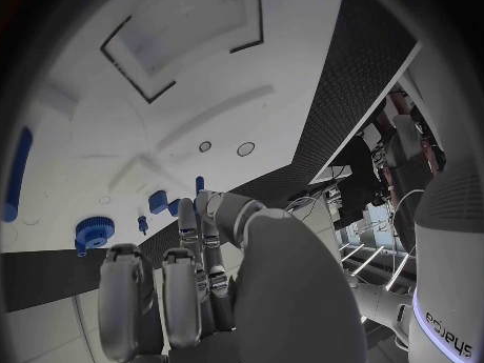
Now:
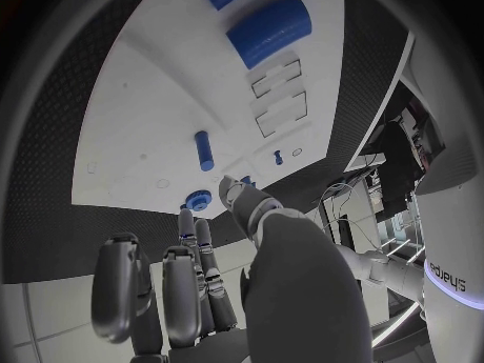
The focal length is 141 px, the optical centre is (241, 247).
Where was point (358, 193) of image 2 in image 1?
[318, 205]
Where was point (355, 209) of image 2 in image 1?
[317, 221]
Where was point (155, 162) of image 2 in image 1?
out of view
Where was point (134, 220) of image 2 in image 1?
[31, 258]
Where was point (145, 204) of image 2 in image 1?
[29, 242]
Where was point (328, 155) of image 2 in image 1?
[295, 160]
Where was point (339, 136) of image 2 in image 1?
[315, 131]
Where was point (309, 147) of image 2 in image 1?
[269, 143]
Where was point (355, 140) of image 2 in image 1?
[332, 143]
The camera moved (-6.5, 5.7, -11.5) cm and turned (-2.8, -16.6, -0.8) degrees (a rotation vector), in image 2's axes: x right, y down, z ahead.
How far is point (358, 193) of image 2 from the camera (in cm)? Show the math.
In image 1: (318, 205)
Lens distortion: too large to triangulate
Depth ≈ 107.8 cm
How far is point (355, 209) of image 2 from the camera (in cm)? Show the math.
In image 1: (317, 221)
Lens distortion: too large to triangulate
Depth ≈ 112.4 cm
